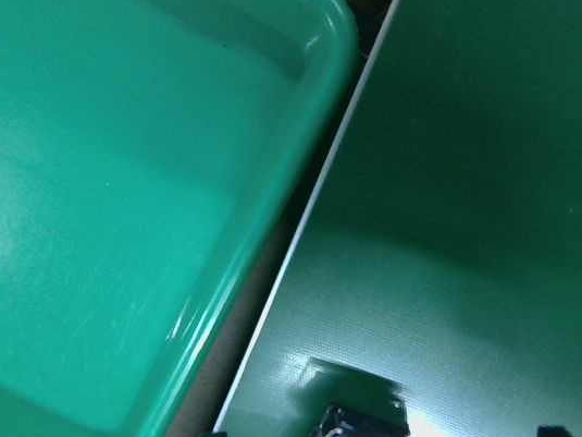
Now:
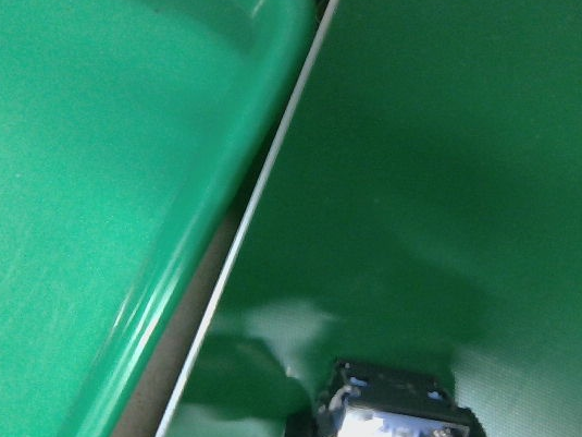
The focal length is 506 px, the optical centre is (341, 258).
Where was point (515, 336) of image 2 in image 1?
[528, 319]
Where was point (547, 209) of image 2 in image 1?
[555, 212]
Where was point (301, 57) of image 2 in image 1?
[347, 83]
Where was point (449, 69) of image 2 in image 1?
[472, 97]
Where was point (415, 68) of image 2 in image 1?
[444, 97]
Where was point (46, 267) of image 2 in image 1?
[127, 261]
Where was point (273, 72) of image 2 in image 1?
[323, 97]
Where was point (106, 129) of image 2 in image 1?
[180, 144]
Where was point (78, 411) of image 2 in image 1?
[153, 384]
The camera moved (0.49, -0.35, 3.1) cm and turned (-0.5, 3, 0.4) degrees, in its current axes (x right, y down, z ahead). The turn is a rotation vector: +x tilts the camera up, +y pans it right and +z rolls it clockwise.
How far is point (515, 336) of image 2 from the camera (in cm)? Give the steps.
Match in image 1: (528, 319)
Lens distortion: small
Without the rotation = (528, 319) rotated by (0.5, -3, -0.4) degrees = (499, 312)
Disparity in y = 312 - 336 = -24 px
Pixels from centre = 312 - 258 = 54 px
Depth = (focal length · move down - pixels from centre · move ahead) / disparity = (506 · (-0.35) - 54 · 3.1) / (-24) = (-177.1 - 167.4) / (-24) = -344.5 / (-24) = 14.4 cm
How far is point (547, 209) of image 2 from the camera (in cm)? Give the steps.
Match in image 1: (555, 212)
Lens distortion: small
Without the rotation = (555, 212) rotated by (0.5, -3, -0.4) degrees = (524, 207)
Disparity in x = 524 - 547 = -23 px
Pixels from centre = 524 - 341 = 183 px
Depth = (focal length · move right - pixels from centre · move ahead) / disparity = (506 · 0.49 - 183 · 3.1) / (-23) = (247.94 - 567.3) / (-23) = -319.36 / (-23) = 13.9 cm
